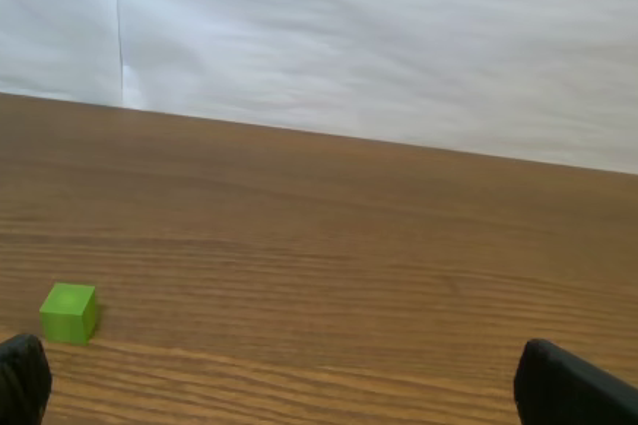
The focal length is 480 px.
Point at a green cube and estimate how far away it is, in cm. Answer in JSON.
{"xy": [69, 307], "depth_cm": 30.2}
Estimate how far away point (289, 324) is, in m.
0.338
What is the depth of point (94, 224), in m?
0.416
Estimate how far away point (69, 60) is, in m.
0.610
